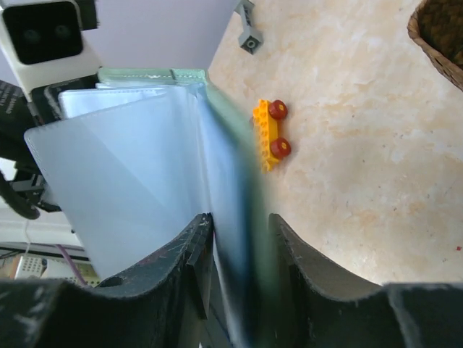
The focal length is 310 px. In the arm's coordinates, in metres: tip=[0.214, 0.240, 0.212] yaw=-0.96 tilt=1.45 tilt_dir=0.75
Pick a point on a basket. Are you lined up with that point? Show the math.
Basket: pixel (451, 23)
Going straight down, the gripper lands at: (423, 275)
Offset right in the image ≈ 0.097 m
Offset up in the image ≈ 0.181 m
Image right, in the arm's axes = (cos(yaw), sin(yaw)) = (cos(-0.96), sin(-0.96)) = (0.574, -0.819)
Image up, in the arm's axes = (-sin(yaw), cos(yaw)) = (0.819, 0.574)
Move = offset right × image right + offset up × image up = 0.097 × (0.574, -0.819) + 0.181 × (0.819, 0.574) = (0.204, 0.024) m
Target = tip + move = (0.214, 0.240) + (0.204, 0.024) = (0.418, 0.264) m
Distance to move = √(0.204² + 0.024²) = 0.205 m
Lined up (within 0.02 m)? 0.205 ≥ 0.02, so no
